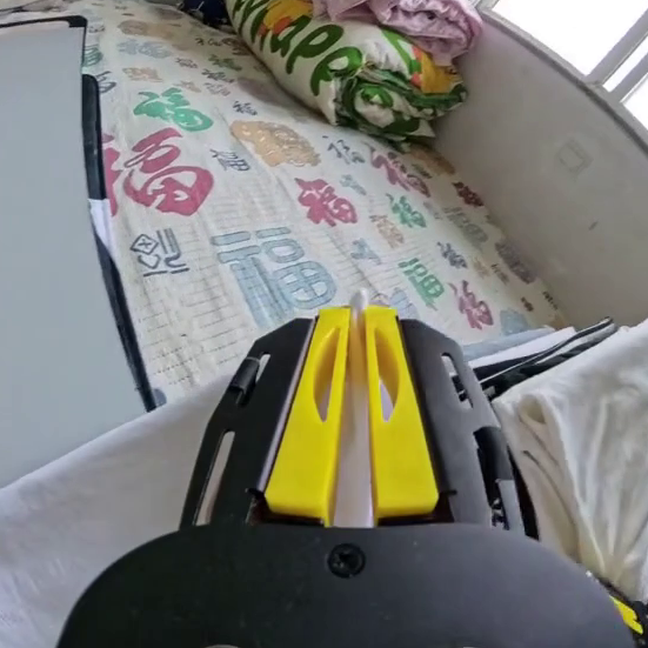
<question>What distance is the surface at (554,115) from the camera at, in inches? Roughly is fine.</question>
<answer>43</answer>
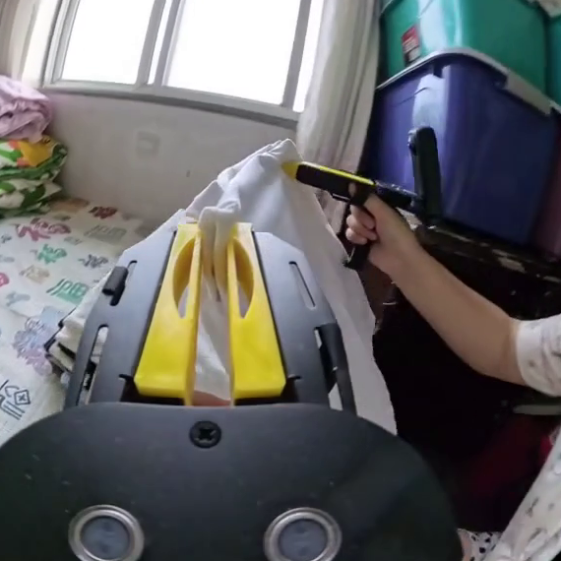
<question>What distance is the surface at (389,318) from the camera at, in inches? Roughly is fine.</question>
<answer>34</answer>
